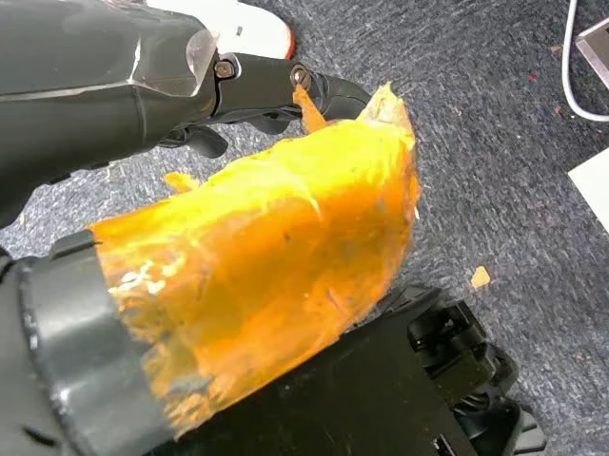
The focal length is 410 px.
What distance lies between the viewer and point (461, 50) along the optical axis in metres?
0.563

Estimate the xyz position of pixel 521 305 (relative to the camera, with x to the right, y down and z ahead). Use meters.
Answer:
(0.269, 0.096, 0.533)

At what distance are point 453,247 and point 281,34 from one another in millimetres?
403

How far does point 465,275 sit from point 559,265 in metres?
0.105

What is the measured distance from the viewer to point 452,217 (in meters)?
0.560

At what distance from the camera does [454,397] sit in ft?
0.614

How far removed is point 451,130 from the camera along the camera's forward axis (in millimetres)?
564

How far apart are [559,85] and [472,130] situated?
4.29 inches

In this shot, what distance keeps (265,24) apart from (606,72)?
17.73 inches

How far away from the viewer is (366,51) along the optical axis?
605 millimetres

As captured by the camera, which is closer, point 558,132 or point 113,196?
point 558,132

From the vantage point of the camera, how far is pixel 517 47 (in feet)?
1.777

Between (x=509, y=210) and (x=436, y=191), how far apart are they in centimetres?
9.1

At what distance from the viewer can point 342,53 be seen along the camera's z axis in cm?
61.7

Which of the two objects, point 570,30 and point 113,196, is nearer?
point 570,30

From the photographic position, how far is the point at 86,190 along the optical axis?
769 millimetres

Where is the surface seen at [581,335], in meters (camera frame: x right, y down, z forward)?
(0.328, 0.128, 0.512)

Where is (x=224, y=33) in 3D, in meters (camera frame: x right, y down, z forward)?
(-0.126, -0.305, 0.629)

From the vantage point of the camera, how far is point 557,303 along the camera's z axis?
0.521 meters

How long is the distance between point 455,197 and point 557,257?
0.137m
